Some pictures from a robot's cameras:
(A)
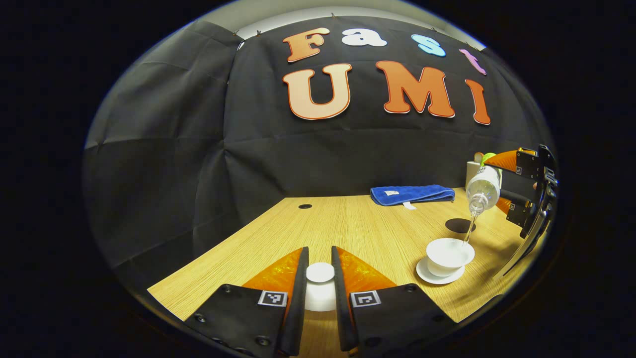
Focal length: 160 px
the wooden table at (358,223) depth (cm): 44.5
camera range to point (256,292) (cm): 6.4
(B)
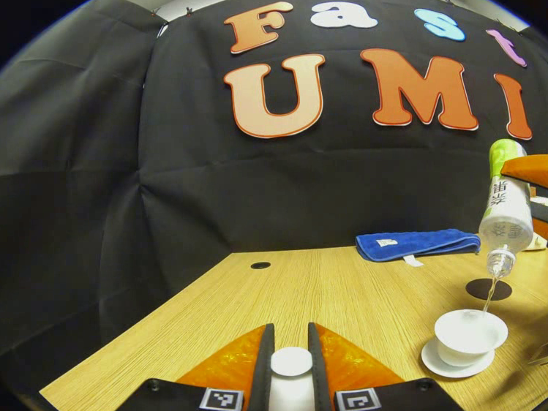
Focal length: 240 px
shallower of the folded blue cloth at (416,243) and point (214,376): point (214,376)
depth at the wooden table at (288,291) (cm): 43.9
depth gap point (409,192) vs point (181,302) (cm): 23.1
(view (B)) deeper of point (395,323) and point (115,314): point (115,314)
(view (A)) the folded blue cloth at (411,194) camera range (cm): 57.2
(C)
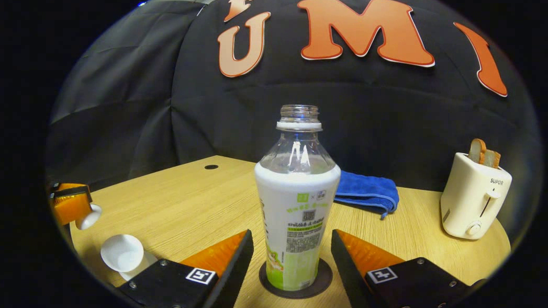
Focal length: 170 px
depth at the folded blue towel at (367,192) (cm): 31.6
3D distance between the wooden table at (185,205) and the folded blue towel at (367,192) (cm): 42.6
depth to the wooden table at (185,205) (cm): 34.6
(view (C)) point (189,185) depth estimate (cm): 45.7
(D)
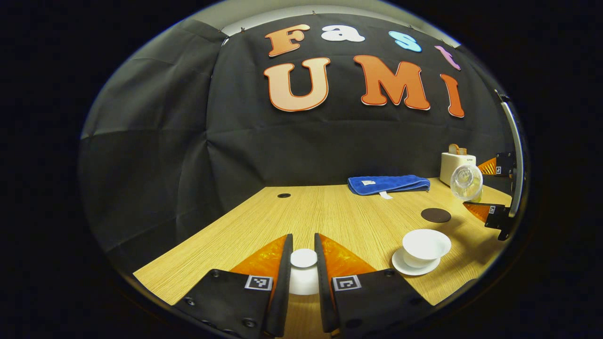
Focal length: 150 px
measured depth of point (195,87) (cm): 47.7
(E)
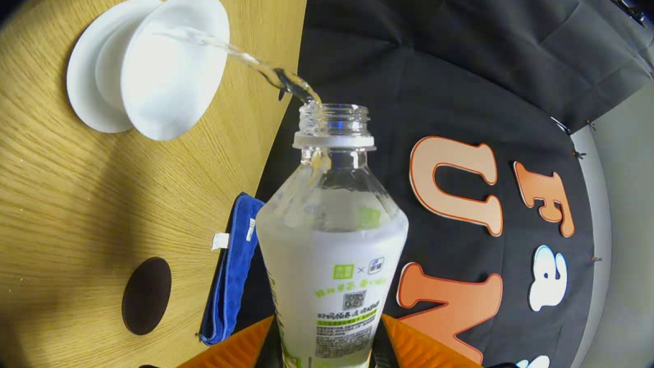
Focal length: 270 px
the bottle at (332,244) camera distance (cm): 7.7
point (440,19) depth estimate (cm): 65.3
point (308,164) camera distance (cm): 9.7
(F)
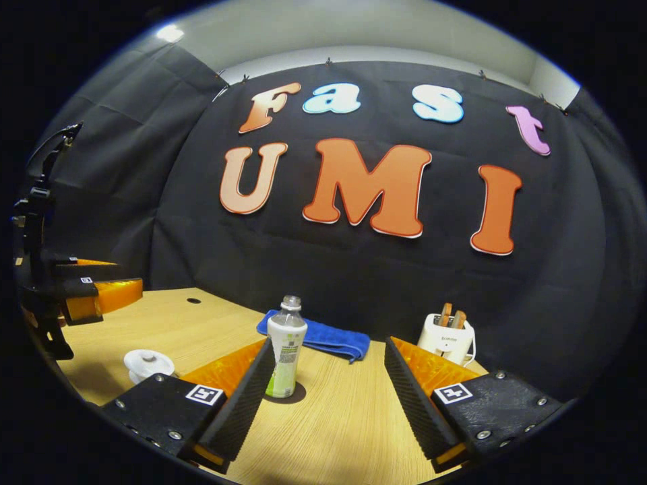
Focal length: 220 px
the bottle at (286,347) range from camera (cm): 27.3
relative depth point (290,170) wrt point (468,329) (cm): 33.1
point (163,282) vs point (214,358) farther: point (163,282)
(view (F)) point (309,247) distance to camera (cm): 65.2
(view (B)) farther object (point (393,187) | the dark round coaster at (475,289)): point (393,187)
